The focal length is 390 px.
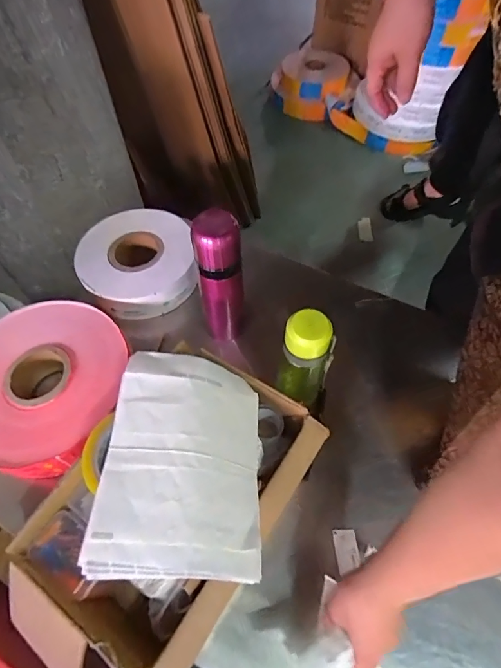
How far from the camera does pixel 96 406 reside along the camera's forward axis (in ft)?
1.777

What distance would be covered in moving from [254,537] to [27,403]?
0.367 meters

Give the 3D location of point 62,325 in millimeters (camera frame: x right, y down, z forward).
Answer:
(-294, -14, 609)

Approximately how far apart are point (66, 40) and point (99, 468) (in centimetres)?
73.6

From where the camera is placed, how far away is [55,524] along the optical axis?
0.427m

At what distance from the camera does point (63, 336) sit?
23.69 inches

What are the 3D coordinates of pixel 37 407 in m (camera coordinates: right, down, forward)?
(-0.294, 0.101, 0.538)

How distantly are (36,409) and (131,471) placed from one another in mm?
228

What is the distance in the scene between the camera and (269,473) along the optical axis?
462 mm

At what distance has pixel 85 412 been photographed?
0.535 metres

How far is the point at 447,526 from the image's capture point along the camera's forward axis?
0.304 meters

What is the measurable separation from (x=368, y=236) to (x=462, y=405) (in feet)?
3.224

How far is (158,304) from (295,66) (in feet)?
5.130

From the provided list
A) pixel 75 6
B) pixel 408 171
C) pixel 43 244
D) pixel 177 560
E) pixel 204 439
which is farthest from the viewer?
pixel 408 171

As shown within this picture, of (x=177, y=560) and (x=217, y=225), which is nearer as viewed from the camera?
(x=177, y=560)

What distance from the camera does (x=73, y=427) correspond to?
52.2 centimetres

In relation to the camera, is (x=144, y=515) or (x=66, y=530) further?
(x=66, y=530)

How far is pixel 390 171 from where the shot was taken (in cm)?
149.3

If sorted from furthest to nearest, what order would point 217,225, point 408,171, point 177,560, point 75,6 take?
point 408,171 > point 75,6 > point 217,225 > point 177,560

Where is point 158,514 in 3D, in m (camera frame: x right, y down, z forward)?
(-0.087, 0.170, 0.367)

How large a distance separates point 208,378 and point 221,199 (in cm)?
92.2

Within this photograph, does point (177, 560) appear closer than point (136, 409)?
Yes

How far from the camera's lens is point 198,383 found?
0.450 meters
